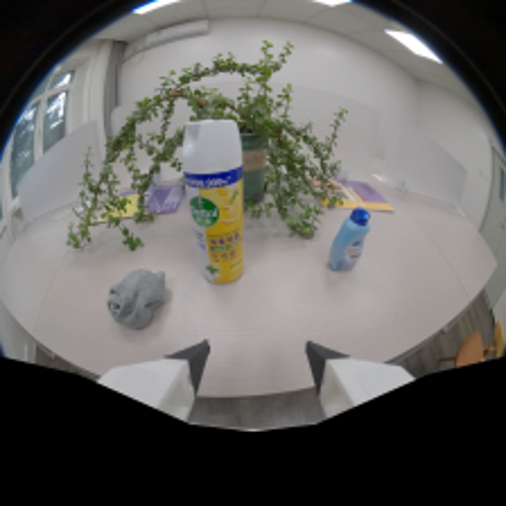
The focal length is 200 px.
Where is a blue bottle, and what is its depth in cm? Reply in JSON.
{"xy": [346, 249], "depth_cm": 27.1}
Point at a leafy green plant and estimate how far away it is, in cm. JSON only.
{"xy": [297, 159], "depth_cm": 40.0}
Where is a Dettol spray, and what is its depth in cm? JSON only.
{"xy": [211, 150], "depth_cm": 15.9}
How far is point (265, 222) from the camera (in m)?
0.402
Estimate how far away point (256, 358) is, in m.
0.204
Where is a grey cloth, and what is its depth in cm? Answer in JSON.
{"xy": [132, 303], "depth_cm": 20.3}
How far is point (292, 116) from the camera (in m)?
0.464
